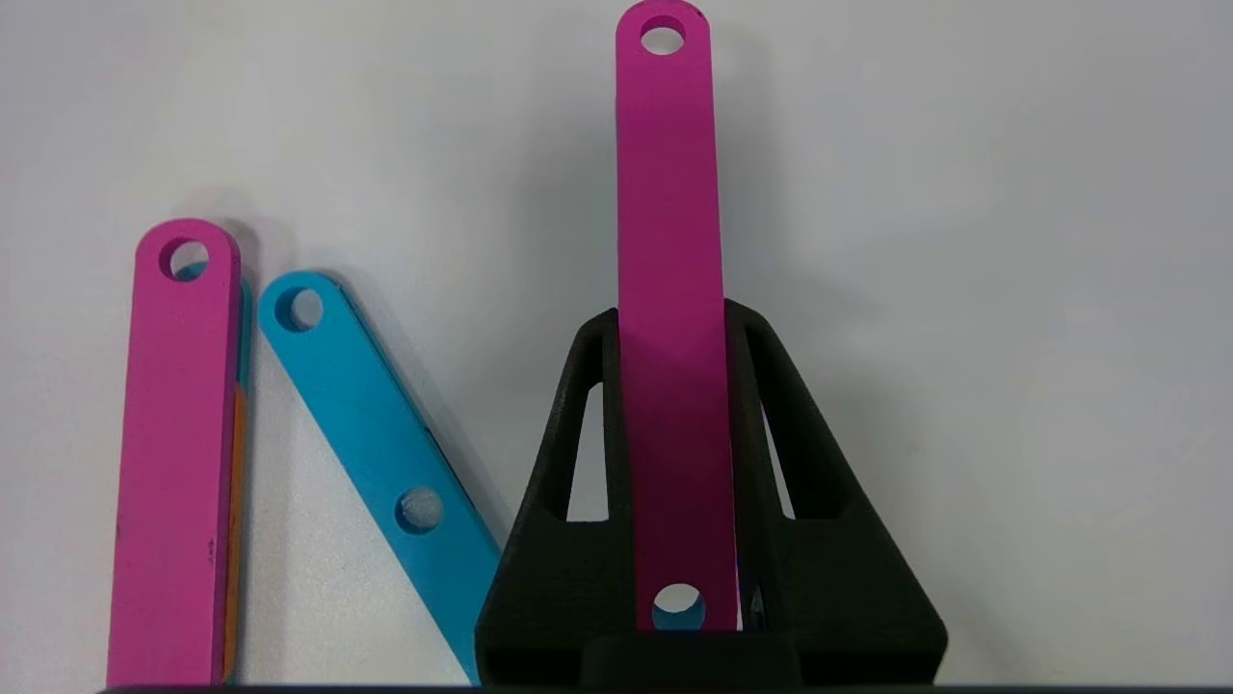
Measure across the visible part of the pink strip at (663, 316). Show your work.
Real size ≈ 2.1 cm
Endpoints: (618, 319), (724, 313)
Size in pixels = √((724 - 618)² + (319 - 313)²) = 106 px
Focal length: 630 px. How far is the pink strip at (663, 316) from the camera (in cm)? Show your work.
Distance = focal length · real size / size in pixels = 630 · 2.1 / 106 = 12.5 cm
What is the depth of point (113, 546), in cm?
13.3
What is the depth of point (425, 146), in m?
0.147
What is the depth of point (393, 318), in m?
0.143
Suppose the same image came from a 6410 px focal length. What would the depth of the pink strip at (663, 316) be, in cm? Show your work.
Distance = focal length · real size / size in pixels = 6410 · 2.1 / 106 = 127.0 cm
